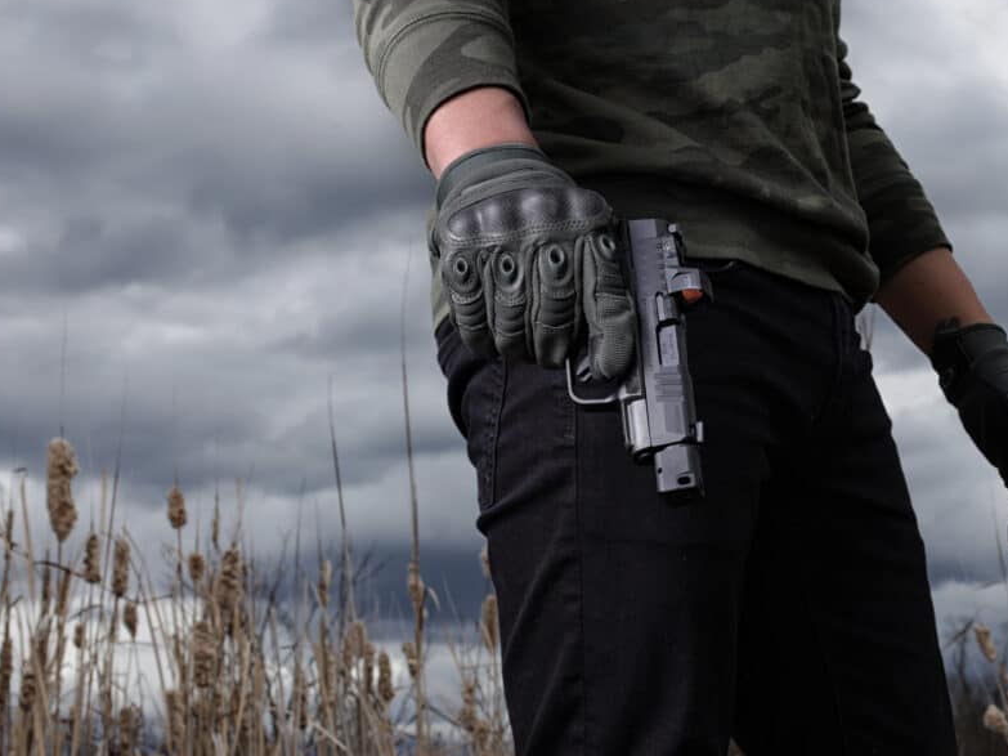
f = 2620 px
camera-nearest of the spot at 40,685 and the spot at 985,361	The spot at 985,361
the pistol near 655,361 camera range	1.7 m
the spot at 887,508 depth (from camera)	2.0 m
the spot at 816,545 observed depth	2.0 m
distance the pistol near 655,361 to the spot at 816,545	0.3 m
